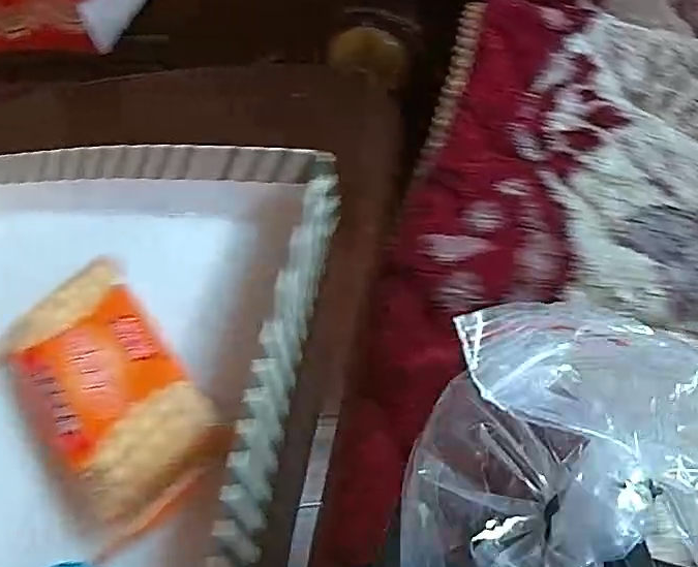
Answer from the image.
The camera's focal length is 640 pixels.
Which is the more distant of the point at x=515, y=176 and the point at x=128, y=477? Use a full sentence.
Between the point at x=128, y=477 and the point at x=515, y=176, the one that lies farther from the camera is the point at x=515, y=176.
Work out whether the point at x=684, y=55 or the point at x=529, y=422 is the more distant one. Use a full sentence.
Out of the point at x=684, y=55 and the point at x=529, y=422, the one further from the camera is the point at x=684, y=55.
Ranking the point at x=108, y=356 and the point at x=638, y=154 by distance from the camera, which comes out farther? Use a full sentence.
Checking the point at x=108, y=356 against the point at x=638, y=154, the farther from the camera turns out to be the point at x=638, y=154.
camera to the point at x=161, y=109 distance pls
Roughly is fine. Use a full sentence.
The point at x=161, y=109 appears at a camera distance of 375 millimetres.
